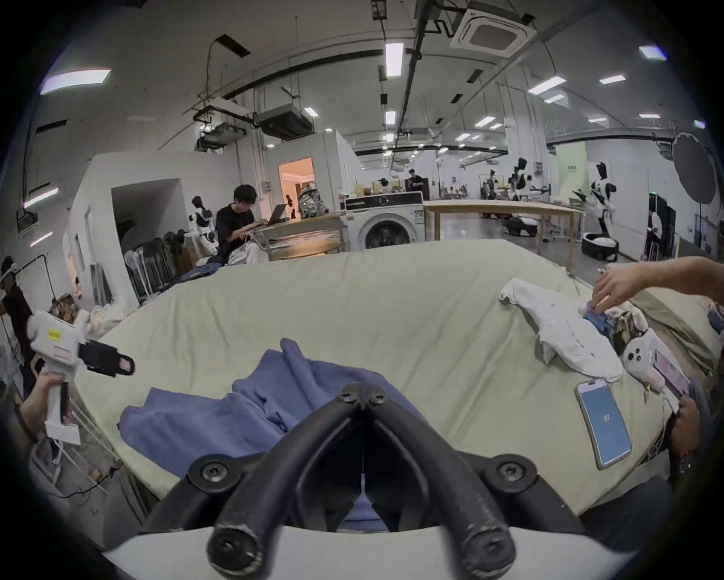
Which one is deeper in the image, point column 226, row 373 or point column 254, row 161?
point column 254, row 161
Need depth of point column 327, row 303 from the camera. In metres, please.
0.60 m
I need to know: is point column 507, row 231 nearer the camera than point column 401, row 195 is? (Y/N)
N
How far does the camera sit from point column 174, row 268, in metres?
3.74 m
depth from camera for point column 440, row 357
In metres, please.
0.35 m
